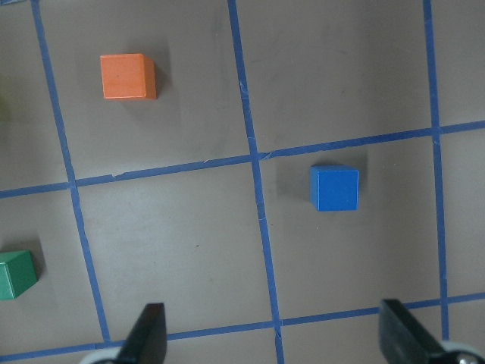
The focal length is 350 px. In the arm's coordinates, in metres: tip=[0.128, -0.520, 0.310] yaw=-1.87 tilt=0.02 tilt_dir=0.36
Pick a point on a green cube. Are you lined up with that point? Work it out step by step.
Green cube: at (17, 273)
Where the gripper would land: (256, 202)
Error right in the image ≈ -0.314 m
Error up in the image ≈ -0.081 m
Image right, in the arm's axes = (cos(yaw), sin(yaw)) = (cos(-1.87), sin(-1.87)) = (-0.295, -0.956)
Image up, in the arm's axes = (-sin(yaw), cos(yaw)) = (0.956, -0.295)
Move = error right * image right + error up * image up = -0.314 * (-0.295, -0.956) + (-0.081) * (0.956, -0.295) = (0.015, 0.324) m
Target = tip + move = (0.128, -0.520) + (0.015, 0.324) = (0.143, -0.196) m
Length of the move = sqrt(0.015^2 + 0.324^2) = 0.324 m
Lined up (within 0.02 m)? 0.324 >= 0.02, so no
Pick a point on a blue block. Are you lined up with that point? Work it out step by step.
Blue block: at (334, 183)
Where the gripper would land: (256, 202)
Error right in the image ≈ 0.092 m
Error up in the image ≈ 0.028 m
Image right, in the arm's axes = (cos(yaw), sin(yaw)) = (cos(-1.87), sin(-1.87)) = (-0.295, -0.956)
Image up, in the arm's axes = (-sin(yaw), cos(yaw)) = (0.956, -0.295)
Move = error right * image right + error up * image up = 0.092 * (-0.295, -0.956) + 0.028 * (0.956, -0.295) = (0.000, -0.096) m
Target = tip + move = (0.128, -0.520) + (0.000, -0.096) = (0.128, -0.616) m
Length of the move = sqrt(0.000^2 + (-0.096)^2) = 0.096 m
Lined up (within 0.02 m)? 0.096 >= 0.02, so no
